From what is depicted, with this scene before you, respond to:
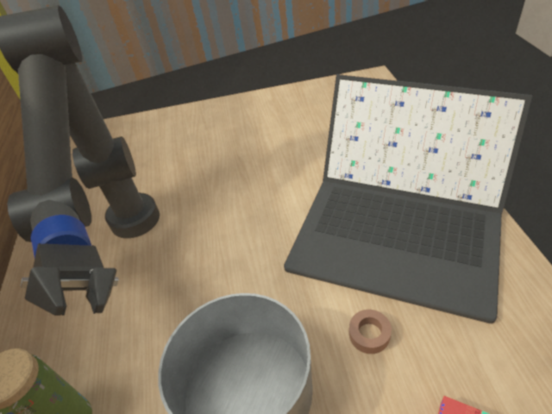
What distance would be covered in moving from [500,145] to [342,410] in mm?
469

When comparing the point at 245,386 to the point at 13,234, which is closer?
the point at 245,386

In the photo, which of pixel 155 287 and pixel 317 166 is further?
pixel 317 166

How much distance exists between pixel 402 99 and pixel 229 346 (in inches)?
18.80

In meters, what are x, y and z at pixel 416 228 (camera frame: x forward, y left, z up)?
(0.681, -0.230, -0.035)

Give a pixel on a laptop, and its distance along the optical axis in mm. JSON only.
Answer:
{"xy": [414, 194], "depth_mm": 730}

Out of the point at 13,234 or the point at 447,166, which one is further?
the point at 13,234

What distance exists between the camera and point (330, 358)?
0.560 meters

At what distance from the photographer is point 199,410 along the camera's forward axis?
0.532 meters

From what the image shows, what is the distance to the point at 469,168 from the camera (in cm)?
68.5

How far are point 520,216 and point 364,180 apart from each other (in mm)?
1183

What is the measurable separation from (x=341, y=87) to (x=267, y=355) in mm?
459

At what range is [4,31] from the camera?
0.505m

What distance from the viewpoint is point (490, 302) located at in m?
0.574

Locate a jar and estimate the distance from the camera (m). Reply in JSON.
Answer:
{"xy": [24, 387], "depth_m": 0.437}

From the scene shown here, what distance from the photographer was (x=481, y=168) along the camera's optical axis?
0.678 meters

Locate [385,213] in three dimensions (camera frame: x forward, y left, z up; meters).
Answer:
(0.712, -0.188, -0.011)

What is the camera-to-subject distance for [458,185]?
698 mm

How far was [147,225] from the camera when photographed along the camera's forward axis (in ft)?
2.470
